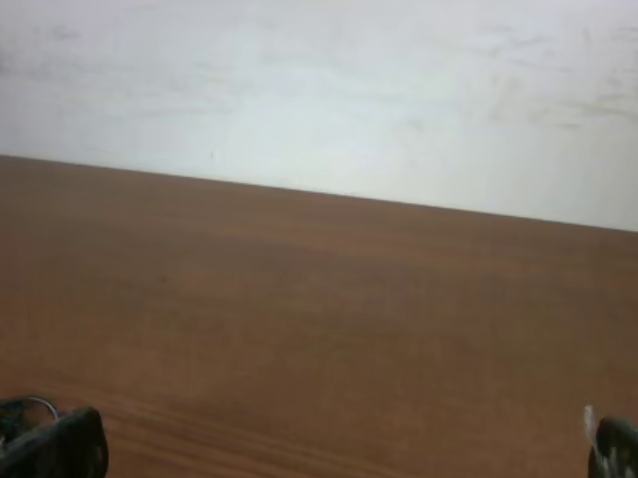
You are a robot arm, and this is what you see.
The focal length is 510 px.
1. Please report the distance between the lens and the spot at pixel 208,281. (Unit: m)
0.464 meters
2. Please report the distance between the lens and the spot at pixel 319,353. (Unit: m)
0.375 meters
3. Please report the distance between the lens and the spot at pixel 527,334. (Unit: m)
0.390 meters
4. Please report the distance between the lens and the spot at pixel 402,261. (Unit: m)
0.496 meters
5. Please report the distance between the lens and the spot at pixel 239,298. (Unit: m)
0.438 meters
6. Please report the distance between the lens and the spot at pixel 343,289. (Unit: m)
0.450 meters
